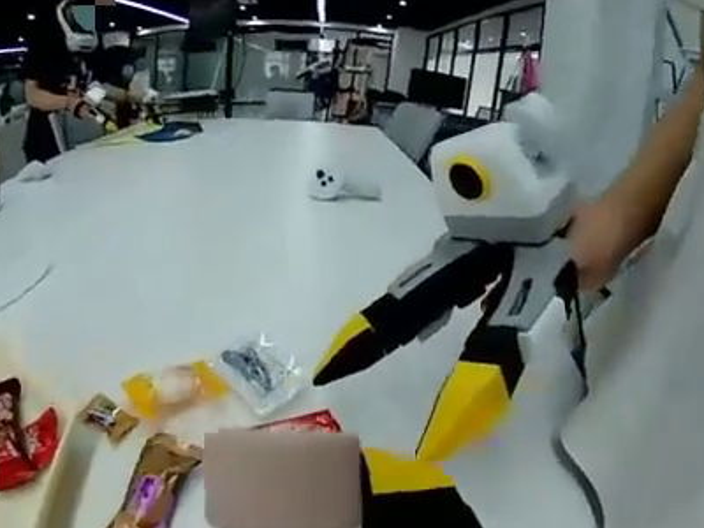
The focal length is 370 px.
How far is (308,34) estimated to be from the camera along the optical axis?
5396 mm

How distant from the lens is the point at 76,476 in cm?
15.6

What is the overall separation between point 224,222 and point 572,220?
17.87 inches

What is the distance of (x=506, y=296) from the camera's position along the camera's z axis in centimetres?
16.7

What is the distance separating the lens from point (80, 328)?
0.276m

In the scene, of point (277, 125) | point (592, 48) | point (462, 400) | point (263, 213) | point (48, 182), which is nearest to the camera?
point (462, 400)

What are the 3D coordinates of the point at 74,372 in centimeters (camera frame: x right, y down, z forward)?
(-22.5, 8.6, 23.1)

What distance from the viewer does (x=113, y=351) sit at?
0.262 metres

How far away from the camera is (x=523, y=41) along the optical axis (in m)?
3.610

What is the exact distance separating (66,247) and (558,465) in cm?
60.8

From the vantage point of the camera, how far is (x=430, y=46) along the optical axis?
5940 mm

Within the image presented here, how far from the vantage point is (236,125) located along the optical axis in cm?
144.1

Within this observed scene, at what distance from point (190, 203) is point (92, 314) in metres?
0.317

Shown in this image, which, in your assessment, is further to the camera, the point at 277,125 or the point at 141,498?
the point at 277,125

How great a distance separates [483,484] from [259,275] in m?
0.303

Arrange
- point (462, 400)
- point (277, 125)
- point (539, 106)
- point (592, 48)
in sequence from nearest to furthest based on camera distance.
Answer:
point (462, 400)
point (539, 106)
point (277, 125)
point (592, 48)

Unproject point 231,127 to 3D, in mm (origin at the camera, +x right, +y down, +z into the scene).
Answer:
(-489, -562, 1394)

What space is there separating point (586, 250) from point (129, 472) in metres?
0.315

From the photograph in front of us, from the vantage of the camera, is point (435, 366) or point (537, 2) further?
point (537, 2)

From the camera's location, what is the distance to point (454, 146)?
192 mm

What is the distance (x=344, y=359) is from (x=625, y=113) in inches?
92.02

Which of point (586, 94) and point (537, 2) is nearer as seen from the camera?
point (586, 94)

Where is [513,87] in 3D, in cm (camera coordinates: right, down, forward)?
(135.1, -148.8, 265.4)
